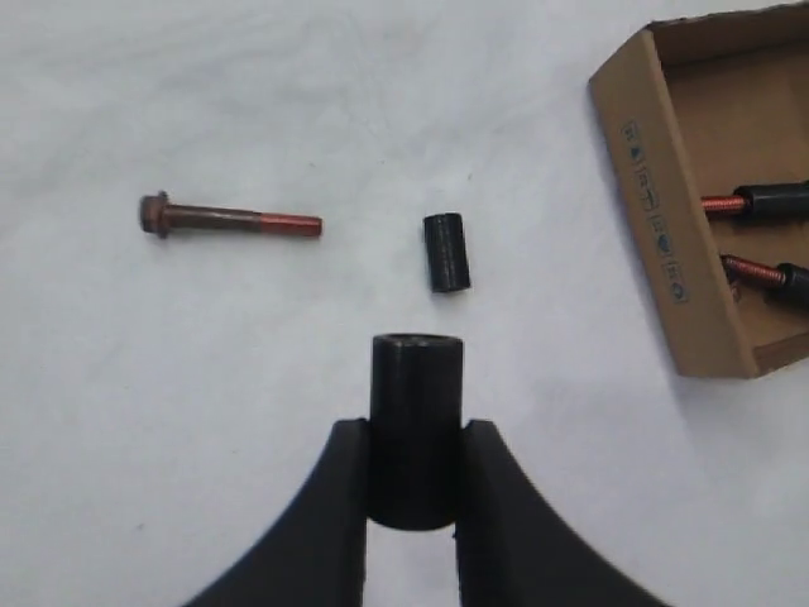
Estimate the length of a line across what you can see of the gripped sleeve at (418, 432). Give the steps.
Real span ≈ 1.7 cm
Opposite edges: (369, 431), (460, 433)
Span in the image = √((460 - 369)² + (433 - 431)²) = 91 px
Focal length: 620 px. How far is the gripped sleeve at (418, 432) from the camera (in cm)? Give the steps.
Depth = focal length · real span / span in the image = 620 · 1.7 / 91 = 11.6 cm
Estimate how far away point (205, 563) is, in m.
0.25
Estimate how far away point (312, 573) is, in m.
0.07
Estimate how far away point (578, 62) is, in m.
0.29
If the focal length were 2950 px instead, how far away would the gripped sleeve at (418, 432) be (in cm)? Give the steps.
Depth = focal length · real span / span in the image = 2950 · 1.7 / 91 = 55.1 cm
